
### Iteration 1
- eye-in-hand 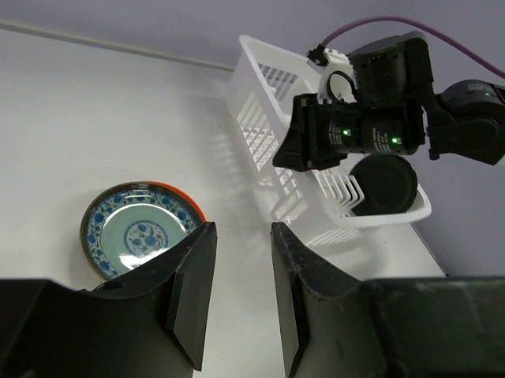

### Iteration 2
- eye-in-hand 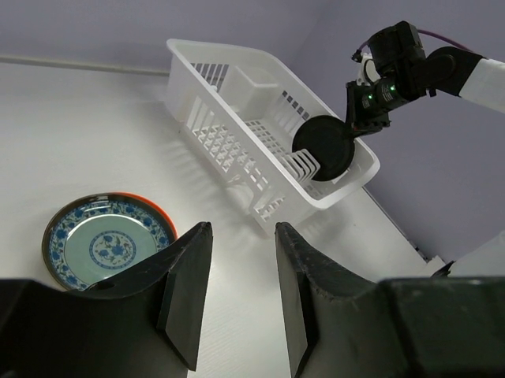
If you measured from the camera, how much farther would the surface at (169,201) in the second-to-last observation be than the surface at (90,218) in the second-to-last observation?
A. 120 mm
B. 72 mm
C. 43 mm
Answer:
B.
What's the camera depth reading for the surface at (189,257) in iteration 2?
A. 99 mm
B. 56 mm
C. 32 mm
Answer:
A.
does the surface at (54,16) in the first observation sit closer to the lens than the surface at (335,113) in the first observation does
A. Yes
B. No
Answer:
B.
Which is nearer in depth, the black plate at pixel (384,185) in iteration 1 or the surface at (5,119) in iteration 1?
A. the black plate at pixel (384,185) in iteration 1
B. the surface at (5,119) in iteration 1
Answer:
B.
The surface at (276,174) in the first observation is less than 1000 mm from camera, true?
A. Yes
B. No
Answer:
A.
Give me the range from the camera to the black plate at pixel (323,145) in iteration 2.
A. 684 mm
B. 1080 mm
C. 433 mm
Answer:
A.
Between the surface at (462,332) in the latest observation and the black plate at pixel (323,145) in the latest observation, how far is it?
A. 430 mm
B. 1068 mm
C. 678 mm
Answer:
C.
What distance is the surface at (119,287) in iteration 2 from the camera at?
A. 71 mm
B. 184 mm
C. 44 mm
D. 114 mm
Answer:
A.
